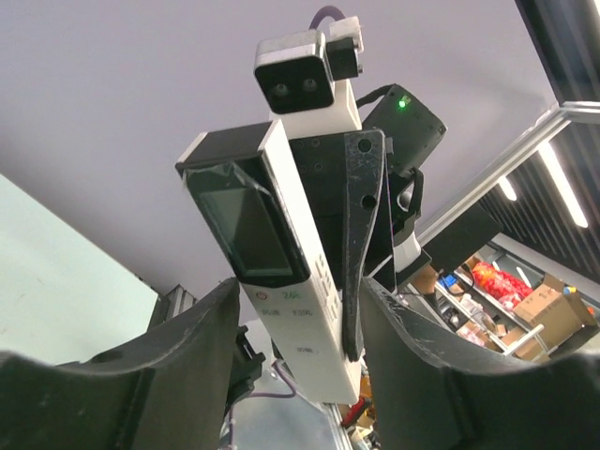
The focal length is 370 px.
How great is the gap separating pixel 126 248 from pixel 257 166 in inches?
28.83

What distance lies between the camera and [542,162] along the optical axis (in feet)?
10.634

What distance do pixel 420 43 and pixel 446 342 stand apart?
0.763 metres

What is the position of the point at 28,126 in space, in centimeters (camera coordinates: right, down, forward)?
(-47.1, -17.5, 62.1)

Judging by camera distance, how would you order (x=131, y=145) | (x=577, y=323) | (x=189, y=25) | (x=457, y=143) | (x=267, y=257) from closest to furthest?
(x=267, y=257) < (x=189, y=25) < (x=131, y=145) < (x=457, y=143) < (x=577, y=323)

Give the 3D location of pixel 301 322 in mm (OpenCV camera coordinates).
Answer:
(-1, 36, 141)

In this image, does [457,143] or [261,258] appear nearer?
[261,258]

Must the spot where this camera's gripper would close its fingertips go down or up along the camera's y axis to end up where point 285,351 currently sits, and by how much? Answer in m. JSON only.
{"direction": "down", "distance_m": 0.036}

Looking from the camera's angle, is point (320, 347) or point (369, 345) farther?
point (320, 347)

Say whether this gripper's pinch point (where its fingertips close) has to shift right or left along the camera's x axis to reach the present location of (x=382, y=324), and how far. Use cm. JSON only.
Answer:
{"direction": "right", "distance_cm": 2.4}

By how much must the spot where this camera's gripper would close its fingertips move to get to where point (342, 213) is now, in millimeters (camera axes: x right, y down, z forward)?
(26, -27, 72)

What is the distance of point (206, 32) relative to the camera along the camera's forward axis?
62.5 centimetres

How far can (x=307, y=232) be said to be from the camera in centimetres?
12.4

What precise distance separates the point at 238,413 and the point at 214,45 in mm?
650

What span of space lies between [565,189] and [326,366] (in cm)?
377.3

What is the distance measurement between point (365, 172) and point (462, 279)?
4522 mm

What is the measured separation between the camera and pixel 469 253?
99.2 cm

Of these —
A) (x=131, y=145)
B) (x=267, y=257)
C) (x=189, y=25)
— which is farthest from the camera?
(x=131, y=145)

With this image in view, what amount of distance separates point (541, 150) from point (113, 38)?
3.331 metres

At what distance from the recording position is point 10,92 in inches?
23.60

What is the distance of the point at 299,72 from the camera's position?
0.687ft

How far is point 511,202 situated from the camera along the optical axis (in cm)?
419.9

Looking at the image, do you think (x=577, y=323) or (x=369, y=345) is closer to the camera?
(x=369, y=345)

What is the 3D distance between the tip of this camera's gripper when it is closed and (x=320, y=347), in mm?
33

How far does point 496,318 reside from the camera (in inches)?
161.40

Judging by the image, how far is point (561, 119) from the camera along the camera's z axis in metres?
0.820

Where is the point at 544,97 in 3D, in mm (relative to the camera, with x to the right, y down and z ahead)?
(549, -296, 826)
